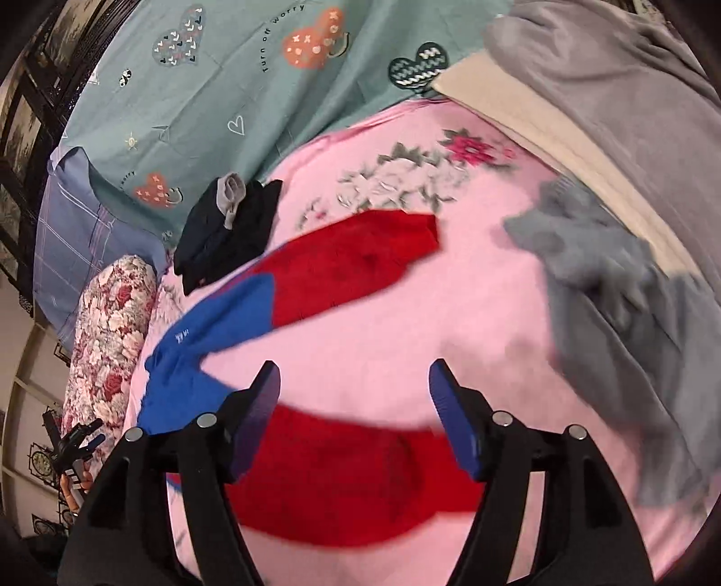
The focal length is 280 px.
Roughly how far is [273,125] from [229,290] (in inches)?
14.67

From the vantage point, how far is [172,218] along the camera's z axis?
718 mm

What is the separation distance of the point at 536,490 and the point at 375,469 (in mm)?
122

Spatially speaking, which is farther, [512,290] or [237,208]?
[237,208]

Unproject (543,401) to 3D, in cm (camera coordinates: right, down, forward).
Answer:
(13.1, 7.6, 15.2)

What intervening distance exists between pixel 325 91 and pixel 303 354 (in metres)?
0.531

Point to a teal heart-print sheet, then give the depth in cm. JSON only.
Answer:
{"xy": [216, 90], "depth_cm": 42.9}

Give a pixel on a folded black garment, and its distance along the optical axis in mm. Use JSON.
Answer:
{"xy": [225, 234], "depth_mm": 471}

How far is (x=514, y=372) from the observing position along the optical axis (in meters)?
0.177

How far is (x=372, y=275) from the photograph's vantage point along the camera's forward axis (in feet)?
0.980

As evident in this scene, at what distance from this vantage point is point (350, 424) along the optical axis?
0.720 feet

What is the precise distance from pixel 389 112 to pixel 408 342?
46.9 centimetres

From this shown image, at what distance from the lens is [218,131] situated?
506 millimetres

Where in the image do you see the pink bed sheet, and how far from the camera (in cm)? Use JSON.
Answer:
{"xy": [406, 324], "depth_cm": 25.2}

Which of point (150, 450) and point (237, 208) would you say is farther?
point (237, 208)

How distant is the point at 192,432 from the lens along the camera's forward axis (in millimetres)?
63

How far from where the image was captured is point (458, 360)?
0.208 meters

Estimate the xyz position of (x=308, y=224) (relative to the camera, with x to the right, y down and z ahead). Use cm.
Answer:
(-7.9, -11.1, 43.4)

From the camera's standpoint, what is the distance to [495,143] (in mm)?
331

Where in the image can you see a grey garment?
(622, 288)
